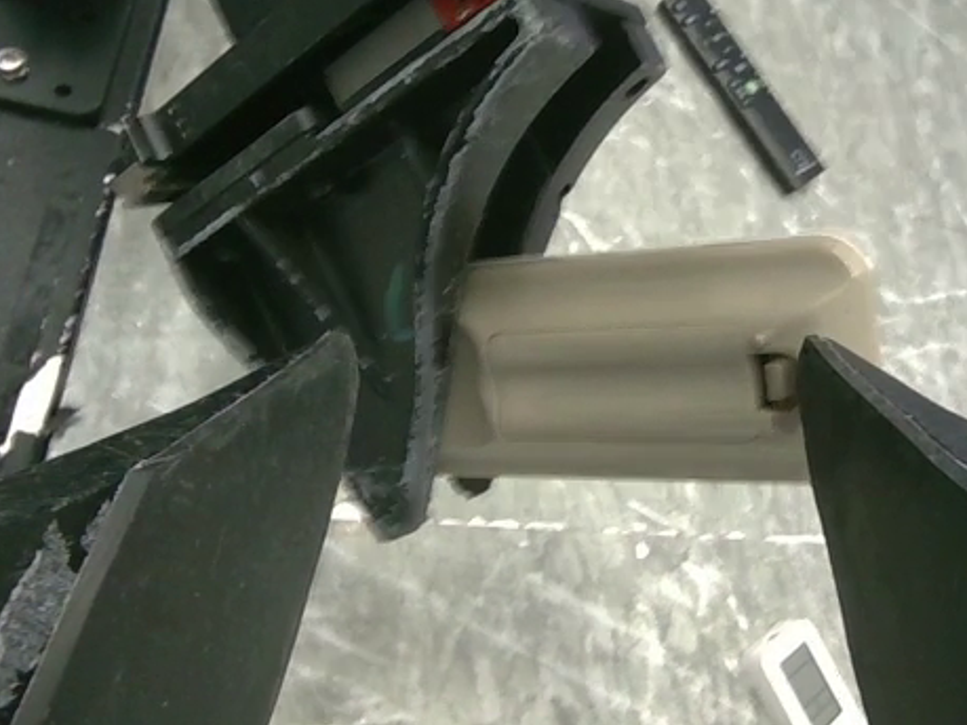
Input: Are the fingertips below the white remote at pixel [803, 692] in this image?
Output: no
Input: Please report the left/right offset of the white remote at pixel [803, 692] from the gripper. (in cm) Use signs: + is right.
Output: 10.2
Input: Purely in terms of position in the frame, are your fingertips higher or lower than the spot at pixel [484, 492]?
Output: higher
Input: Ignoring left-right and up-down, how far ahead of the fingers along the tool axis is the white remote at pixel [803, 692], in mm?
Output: 11
